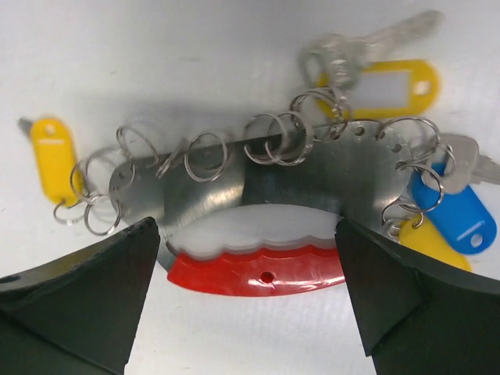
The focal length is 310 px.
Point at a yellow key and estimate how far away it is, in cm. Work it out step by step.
Pixel: (407, 83)
Edges: (345, 93), (439, 84)
Size in pixels = sqrt((439 - 345)^2 + (93 - 84)^2) = 94 px
Physical size ≈ 3.7 cm
Distance = focal length * physical size / size in pixels = 310 * 3.7 / 94 = 12.2 cm
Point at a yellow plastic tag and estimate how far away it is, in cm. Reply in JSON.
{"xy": [423, 89], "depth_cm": 12.3}
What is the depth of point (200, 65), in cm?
13.5
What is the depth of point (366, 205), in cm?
14.1
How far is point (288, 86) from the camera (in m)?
0.131
